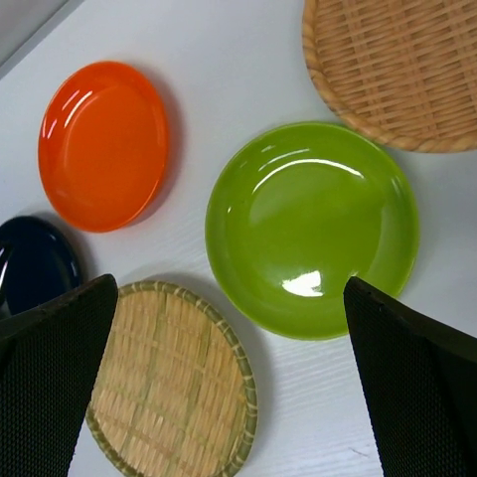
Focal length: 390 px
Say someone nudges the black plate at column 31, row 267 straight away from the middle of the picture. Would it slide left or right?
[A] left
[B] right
A
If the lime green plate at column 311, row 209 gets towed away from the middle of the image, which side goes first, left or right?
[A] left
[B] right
B
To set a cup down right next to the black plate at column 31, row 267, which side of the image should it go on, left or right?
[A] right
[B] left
B
